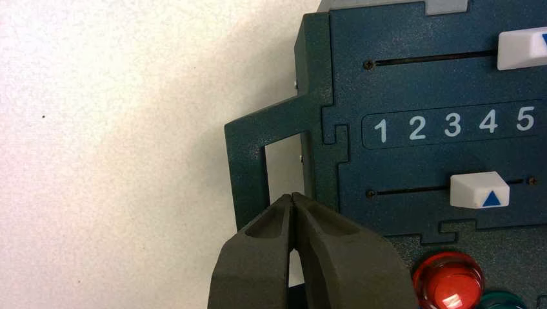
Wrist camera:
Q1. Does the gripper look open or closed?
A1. Closed, or nearly so

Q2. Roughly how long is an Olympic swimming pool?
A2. 50 metres

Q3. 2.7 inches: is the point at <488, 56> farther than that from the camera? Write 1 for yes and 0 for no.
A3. 1

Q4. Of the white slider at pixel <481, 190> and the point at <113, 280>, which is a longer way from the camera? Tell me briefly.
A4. That's the point at <113, 280>.

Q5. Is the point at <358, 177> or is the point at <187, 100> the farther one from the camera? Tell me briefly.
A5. It would be the point at <187, 100>.

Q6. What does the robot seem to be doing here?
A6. It seems to be working on a task board, with its gripper near the board's handle.

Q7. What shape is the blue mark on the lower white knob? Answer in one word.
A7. Triangle

